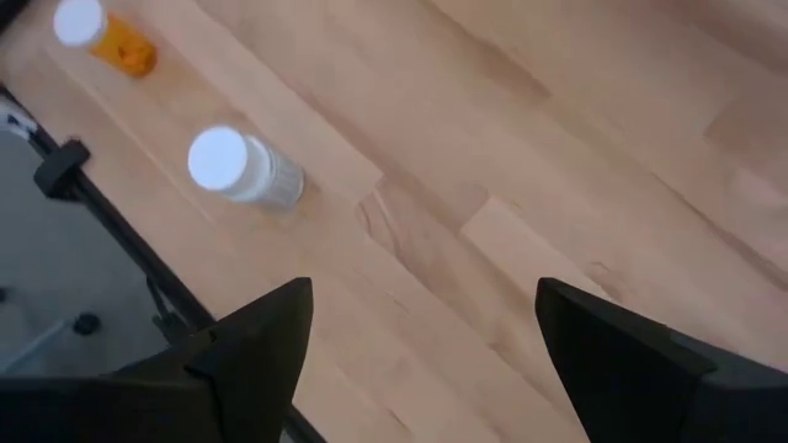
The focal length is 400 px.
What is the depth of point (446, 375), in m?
0.317
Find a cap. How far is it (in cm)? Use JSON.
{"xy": [219, 149], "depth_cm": 26.4}
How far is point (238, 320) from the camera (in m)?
0.077
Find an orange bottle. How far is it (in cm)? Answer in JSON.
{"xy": [89, 28], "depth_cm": 32.5}
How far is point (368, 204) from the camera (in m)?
0.340
